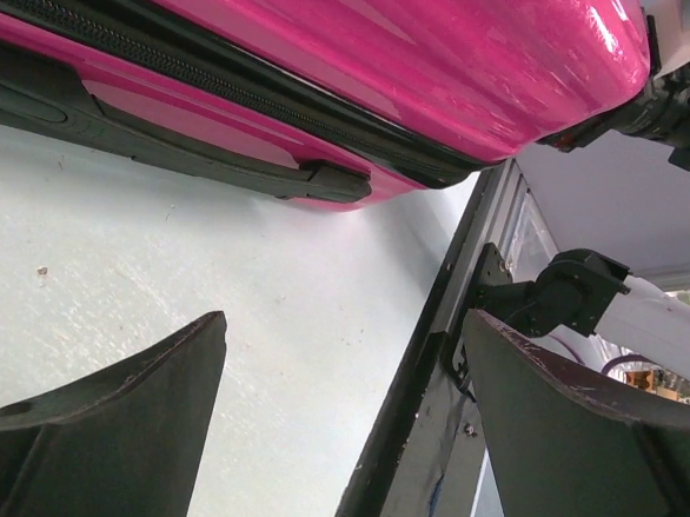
Of the spot at 412,209 and the spot at 267,497, the one in front from the camera's view is the spot at 267,497.
Along the optical axis, the spot at 111,91 is offset behind the spot at 206,5 by 3.6 cm.
For the spot at 118,503 versus the spot at 623,139, closer to the camera is the spot at 118,503.
Looking through the camera, the spot at 390,92 is about 21.4 cm away.
distance from the spot at 623,139 to the spot at 118,503 is roughly 72.9 cm
The 3D distance between the spot at 267,497 and the spot at 390,92 comes to 24.5 cm.
The spot at 412,209 lies at a distance from the spot at 206,5 of about 34.1 cm.
